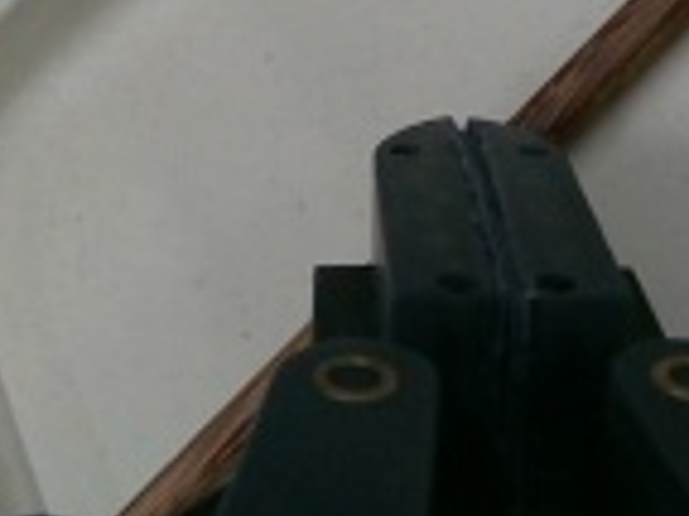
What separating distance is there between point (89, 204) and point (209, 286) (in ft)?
0.08

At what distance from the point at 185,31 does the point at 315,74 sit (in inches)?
0.89

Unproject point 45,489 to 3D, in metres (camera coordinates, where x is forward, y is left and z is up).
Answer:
(0.136, 0.037, -0.029)

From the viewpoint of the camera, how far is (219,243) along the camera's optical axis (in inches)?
5.16

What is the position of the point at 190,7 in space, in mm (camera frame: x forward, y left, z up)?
(141, 21, 34)

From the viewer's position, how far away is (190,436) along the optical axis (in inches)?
4.96

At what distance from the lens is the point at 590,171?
0.11 m

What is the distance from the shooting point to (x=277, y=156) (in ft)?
0.43

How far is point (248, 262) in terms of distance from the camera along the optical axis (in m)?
0.13

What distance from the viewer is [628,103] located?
0.360ft

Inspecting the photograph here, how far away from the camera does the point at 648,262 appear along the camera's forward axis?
10.6cm

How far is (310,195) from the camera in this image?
4.97 inches

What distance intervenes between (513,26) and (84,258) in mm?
64

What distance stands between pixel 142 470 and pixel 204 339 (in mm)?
17

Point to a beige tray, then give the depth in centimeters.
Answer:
(146, 50), 14.3 centimeters
